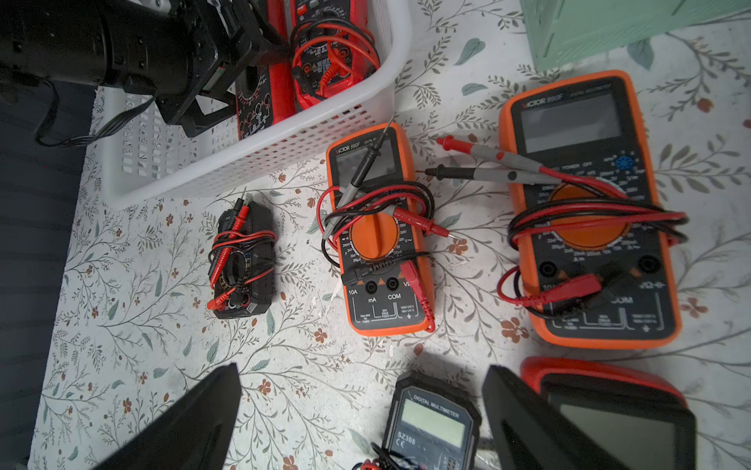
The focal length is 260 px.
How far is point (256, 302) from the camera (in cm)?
27.7
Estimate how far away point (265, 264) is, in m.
0.296
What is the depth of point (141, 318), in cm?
39.3
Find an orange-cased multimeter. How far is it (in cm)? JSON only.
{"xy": [575, 124], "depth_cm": 19.2}
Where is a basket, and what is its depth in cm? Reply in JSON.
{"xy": [155, 162], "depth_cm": 34.8}
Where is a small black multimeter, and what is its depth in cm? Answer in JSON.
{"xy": [431, 434], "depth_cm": 20.0}
